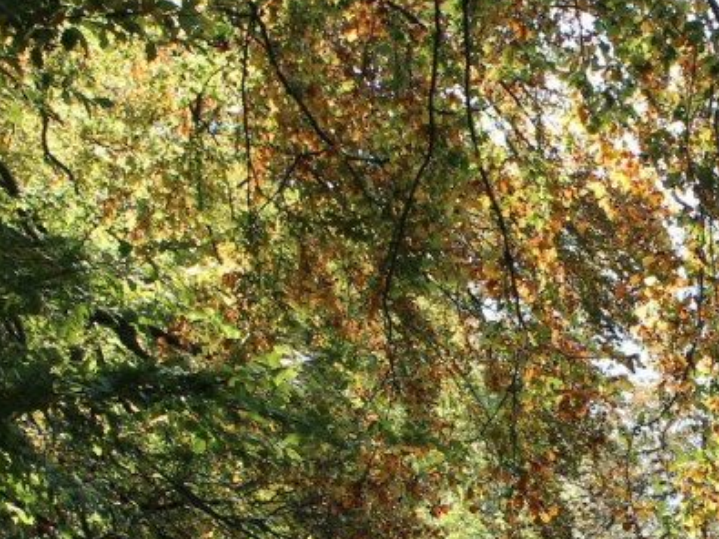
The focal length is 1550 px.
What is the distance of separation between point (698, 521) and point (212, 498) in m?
3.47

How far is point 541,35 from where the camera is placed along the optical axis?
7.78 m

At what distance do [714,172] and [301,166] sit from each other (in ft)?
8.18

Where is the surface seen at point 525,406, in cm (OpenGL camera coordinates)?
(82, -68, -761)

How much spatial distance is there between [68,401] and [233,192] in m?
3.56

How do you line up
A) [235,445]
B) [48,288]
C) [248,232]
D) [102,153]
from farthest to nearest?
[102,153], [248,232], [235,445], [48,288]

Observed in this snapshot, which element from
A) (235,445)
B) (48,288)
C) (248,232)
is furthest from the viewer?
(248,232)

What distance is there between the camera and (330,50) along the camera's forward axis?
861 centimetres

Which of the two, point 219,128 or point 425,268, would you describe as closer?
point 425,268

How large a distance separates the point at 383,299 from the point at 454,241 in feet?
1.59

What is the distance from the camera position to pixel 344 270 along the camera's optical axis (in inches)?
333

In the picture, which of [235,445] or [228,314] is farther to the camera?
[228,314]

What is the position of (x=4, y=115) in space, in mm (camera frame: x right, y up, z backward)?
(-2105, 913, -9655)

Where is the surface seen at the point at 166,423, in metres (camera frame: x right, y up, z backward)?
(-0.96, -0.78, -7.91)

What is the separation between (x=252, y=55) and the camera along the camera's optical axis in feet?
29.3

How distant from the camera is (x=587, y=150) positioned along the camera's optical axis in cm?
848

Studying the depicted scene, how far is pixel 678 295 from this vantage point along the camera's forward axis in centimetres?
766

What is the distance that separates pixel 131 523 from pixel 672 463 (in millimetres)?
3513

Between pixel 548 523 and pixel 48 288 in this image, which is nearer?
pixel 48 288

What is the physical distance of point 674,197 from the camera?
24.7 feet

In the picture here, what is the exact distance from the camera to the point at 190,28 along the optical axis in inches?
234

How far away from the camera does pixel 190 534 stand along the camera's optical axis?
30.8 ft

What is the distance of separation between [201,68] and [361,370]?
82.6 inches
